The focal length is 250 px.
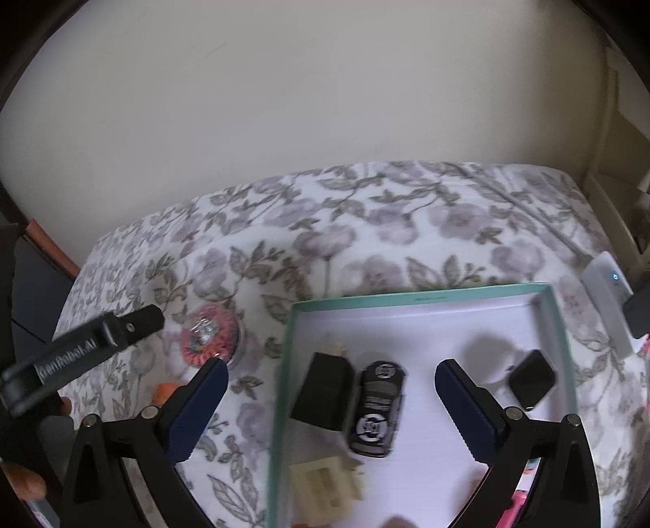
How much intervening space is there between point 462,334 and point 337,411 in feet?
0.389

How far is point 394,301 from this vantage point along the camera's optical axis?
19.6 cm

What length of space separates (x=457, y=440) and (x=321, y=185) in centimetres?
33.9

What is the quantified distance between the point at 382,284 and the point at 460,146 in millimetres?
268

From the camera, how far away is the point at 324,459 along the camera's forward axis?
140 mm

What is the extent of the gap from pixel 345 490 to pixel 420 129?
0.419 meters

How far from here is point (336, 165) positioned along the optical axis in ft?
1.180

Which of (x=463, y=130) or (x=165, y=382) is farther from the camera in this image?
(x=463, y=130)

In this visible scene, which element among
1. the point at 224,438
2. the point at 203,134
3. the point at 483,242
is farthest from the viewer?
the point at 203,134

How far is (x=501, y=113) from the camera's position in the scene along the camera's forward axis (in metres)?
0.234

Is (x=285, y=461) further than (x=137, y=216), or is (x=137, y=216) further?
(x=137, y=216)

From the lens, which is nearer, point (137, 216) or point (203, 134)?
point (203, 134)

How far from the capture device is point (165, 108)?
11.18 inches

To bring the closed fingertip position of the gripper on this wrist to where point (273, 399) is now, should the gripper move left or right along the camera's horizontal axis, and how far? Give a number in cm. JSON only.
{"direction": "left", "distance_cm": 5.0}

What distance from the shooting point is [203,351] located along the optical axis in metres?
0.214

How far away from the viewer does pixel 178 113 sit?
0.297 meters

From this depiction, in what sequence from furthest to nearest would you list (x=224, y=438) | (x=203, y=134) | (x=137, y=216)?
(x=137, y=216) → (x=203, y=134) → (x=224, y=438)

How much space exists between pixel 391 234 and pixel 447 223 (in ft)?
0.216

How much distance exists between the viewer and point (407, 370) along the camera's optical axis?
0.183 meters

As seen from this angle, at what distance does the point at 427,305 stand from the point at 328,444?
13.7cm

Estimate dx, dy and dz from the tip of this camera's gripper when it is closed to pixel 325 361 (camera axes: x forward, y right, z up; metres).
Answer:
(0.037, -0.004, -0.014)

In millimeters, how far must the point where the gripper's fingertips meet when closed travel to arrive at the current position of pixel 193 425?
78

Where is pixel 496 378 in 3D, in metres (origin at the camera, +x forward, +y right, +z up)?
(0.158, 0.133, -0.073)

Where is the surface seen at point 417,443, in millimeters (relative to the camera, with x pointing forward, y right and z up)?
(150, 65, -116)

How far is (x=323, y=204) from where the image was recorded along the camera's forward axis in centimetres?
31.1

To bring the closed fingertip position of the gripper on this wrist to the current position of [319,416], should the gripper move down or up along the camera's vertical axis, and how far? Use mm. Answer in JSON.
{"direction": "down", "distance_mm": 47}

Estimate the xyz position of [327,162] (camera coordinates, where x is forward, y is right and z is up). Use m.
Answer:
(0.360, -0.003, 0.196)
